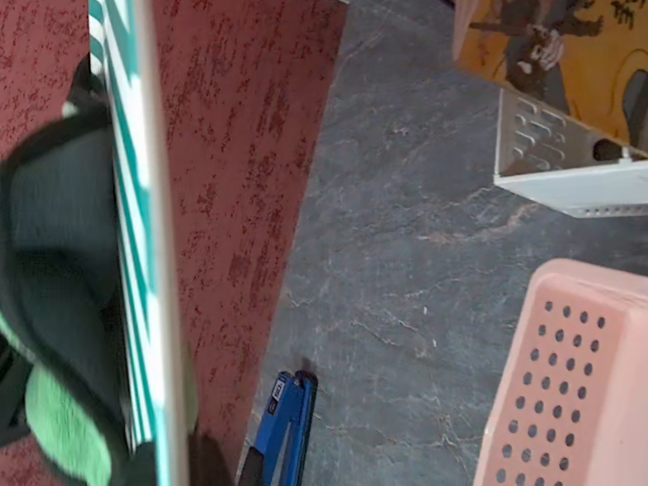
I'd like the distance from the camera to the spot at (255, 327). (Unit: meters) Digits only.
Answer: 0.832
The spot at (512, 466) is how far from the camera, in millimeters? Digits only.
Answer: 409
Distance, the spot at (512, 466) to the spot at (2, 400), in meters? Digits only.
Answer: 0.314
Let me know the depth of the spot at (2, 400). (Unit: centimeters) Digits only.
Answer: 21.0
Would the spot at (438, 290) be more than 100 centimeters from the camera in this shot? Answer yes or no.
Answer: no
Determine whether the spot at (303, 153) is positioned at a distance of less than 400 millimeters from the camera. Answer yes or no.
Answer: no
